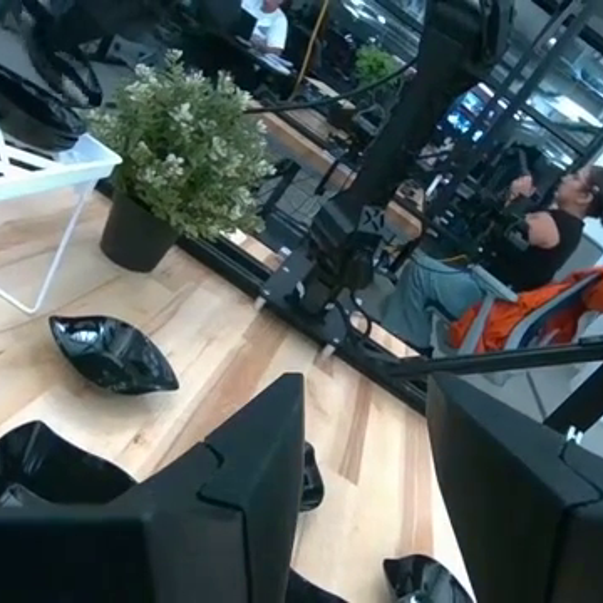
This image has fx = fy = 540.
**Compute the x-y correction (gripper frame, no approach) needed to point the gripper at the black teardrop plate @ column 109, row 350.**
left 17.8 cm; down 12.4 cm

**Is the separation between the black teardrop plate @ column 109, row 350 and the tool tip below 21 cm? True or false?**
false

